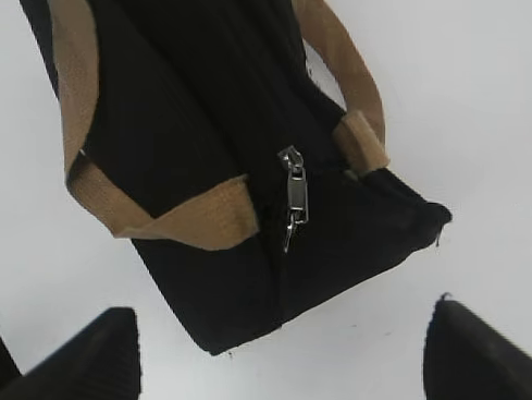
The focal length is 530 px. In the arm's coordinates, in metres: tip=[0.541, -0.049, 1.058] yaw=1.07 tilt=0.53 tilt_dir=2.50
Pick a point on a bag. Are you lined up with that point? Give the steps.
Bag: pixel (181, 124)
Going straight down, the gripper lands at: (248, 304)
Gap right in the picture ≈ -0.035 m
Gap up in the picture ≈ 0.088 m
Picture right, in the arm's axes = (cos(yaw), sin(yaw)) = (cos(1.07), sin(1.07)) = (0.480, 0.877)
Picture up, in the arm's axes = (-sin(yaw), cos(yaw)) = (-0.877, 0.480)
Move = gap right × picture right + gap up × picture up = -0.035 × (0.480, 0.877) + 0.088 × (-0.877, 0.480) = (-0.094, 0.012) m
New position = tip + move = (0.541, -0.049) + (-0.094, 0.012) = (0.447, -0.037) m
Length of the move = √((-0.094)² + 0.012²) = 0.095 m
Lined up (within 0.02 m)? 0.095 ≥ 0.02, so no
